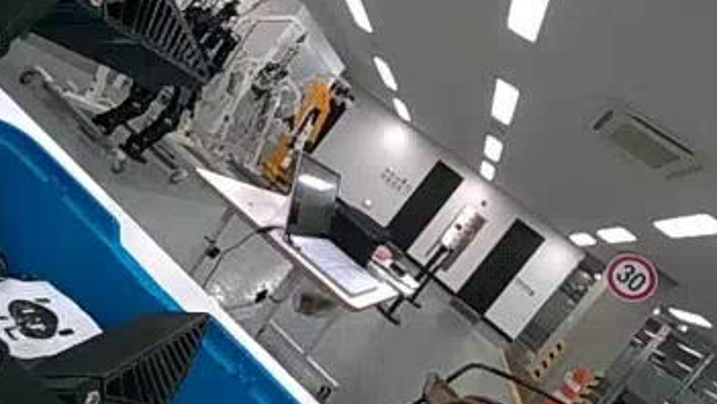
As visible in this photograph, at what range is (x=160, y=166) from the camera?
3.524 m

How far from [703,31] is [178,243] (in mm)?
3179

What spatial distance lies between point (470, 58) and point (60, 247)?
4.932 m

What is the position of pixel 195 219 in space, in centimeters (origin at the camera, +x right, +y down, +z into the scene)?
(-113.3, 12.0, 309.7)

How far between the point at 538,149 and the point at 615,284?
2073 mm

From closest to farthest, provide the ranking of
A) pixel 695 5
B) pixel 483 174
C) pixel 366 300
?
1. pixel 366 300
2. pixel 695 5
3. pixel 483 174

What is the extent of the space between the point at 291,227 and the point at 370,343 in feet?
8.086

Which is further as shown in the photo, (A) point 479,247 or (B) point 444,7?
(A) point 479,247

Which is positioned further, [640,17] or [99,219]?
[640,17]

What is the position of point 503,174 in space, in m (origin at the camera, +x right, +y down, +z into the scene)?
(2.597, -0.495, 7.888)

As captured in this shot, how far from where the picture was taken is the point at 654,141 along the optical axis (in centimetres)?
360.6

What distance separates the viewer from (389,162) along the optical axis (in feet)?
28.177

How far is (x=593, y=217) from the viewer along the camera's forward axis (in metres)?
6.612

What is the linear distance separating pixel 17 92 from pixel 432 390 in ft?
10.023

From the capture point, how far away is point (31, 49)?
376.1 cm

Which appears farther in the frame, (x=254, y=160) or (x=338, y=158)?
(x=338, y=158)

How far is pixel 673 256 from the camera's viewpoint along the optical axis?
5.699 m

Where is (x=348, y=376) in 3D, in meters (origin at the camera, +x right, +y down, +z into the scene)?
(-0.058, 1.012, 2.578)

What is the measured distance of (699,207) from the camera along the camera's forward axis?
412.2 centimetres

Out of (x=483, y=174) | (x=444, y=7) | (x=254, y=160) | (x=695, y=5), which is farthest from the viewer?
(x=483, y=174)

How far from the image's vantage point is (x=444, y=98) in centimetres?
649.6

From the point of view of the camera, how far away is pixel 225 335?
266mm

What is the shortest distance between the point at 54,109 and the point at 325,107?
12.923 feet
